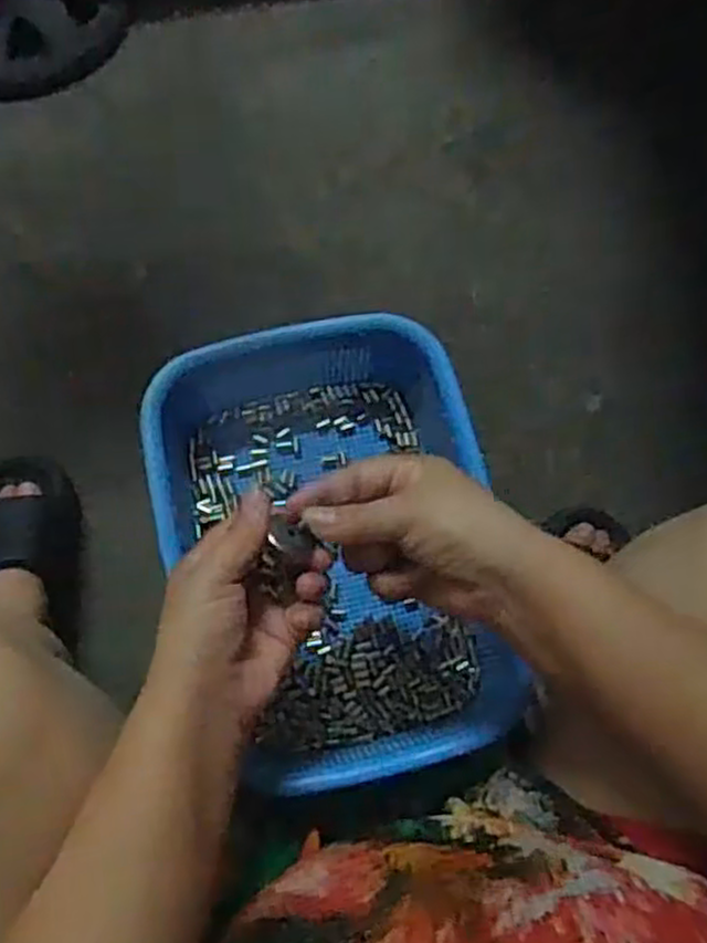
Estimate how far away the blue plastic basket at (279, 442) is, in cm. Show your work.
Edges: (275, 327), (390, 781)
Real size ≈ 31.6 cm
Size in pixels = √((390 − 275)² + (781 − 327)²) = 468 px
Focal length ≈ 830 px
Depth = focal length × real size ÷ size in pixels = 830 × 31.6 ÷ 468 = 56.0 cm
